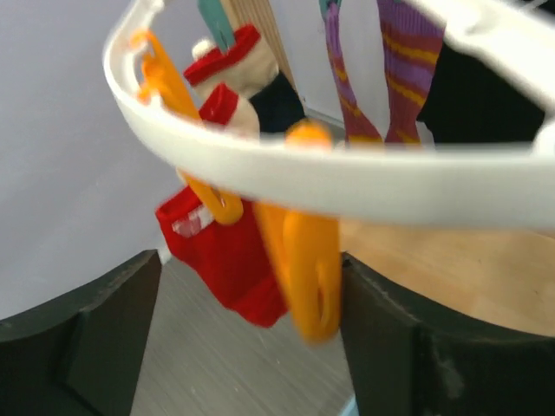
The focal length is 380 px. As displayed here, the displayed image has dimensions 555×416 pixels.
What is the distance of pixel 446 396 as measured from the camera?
6.6 cm

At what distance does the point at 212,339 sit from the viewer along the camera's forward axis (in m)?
0.590

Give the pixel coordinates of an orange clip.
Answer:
(308,269)

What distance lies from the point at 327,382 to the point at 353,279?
0.450 m

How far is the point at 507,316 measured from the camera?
0.497m

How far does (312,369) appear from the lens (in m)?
0.527

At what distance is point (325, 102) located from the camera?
0.792 m

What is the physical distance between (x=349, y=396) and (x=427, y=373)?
0.482 m

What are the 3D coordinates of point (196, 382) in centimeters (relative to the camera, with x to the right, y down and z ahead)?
(-12.4, 26.6, 55.9)

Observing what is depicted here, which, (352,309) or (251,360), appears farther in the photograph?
(251,360)

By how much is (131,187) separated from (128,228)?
0.291 ft

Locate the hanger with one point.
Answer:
(372, 185)

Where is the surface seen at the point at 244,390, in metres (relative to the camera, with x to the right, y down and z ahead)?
(-0.049, 0.264, 0.534)

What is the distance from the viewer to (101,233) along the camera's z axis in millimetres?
676

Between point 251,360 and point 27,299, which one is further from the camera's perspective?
point 27,299

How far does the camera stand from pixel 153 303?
0.140 meters

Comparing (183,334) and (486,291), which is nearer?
(486,291)

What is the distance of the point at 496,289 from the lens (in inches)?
20.36

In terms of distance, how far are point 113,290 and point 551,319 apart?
555 millimetres
